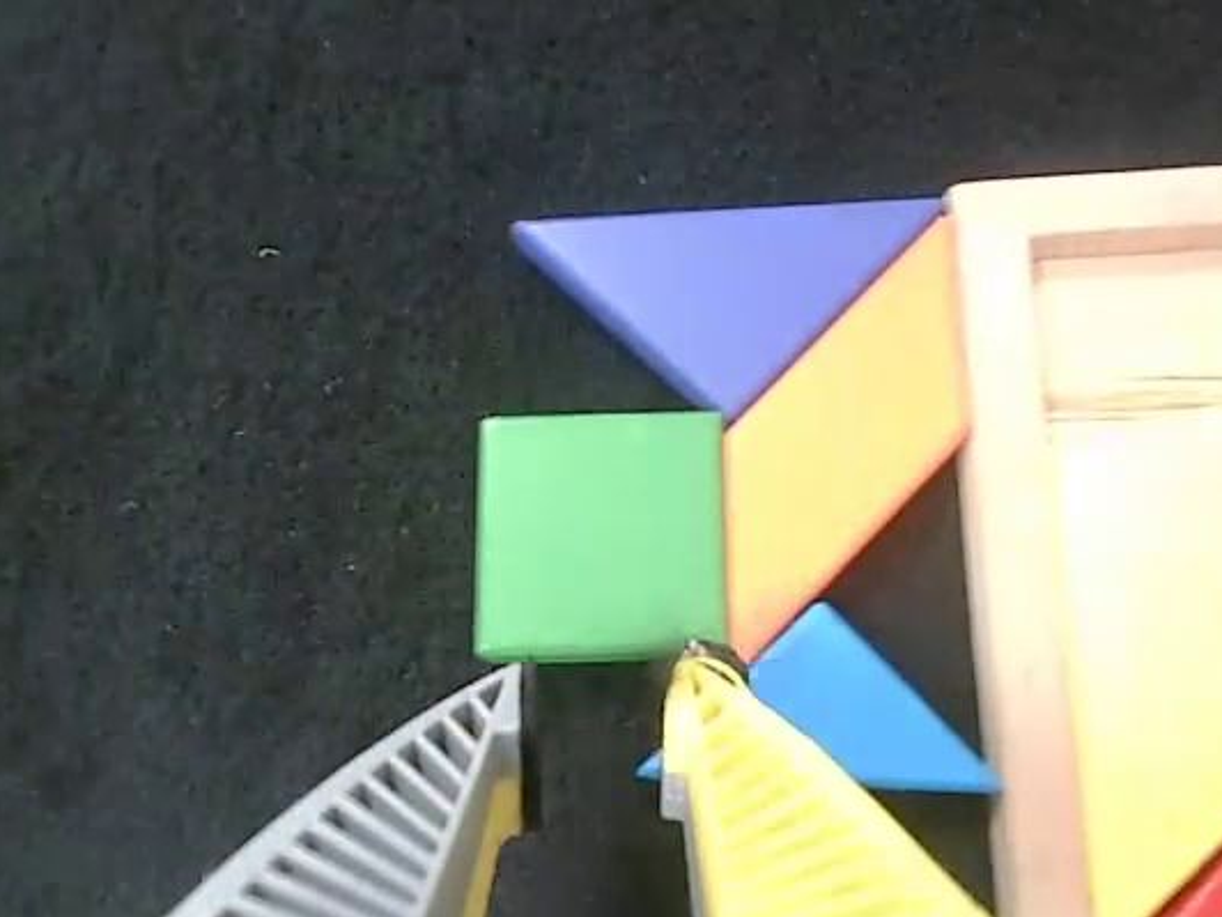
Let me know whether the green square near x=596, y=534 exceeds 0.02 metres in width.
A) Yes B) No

A) Yes

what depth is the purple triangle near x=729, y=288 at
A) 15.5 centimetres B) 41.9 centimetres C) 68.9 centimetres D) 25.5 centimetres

A) 15.5 centimetres

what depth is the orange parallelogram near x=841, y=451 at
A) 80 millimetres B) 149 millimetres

B) 149 millimetres

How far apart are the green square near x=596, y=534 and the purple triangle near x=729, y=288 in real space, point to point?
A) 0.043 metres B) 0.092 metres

A) 0.043 metres

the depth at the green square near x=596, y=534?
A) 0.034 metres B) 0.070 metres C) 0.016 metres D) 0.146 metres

D) 0.146 metres

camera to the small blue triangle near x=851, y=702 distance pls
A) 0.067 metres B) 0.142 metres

B) 0.142 metres

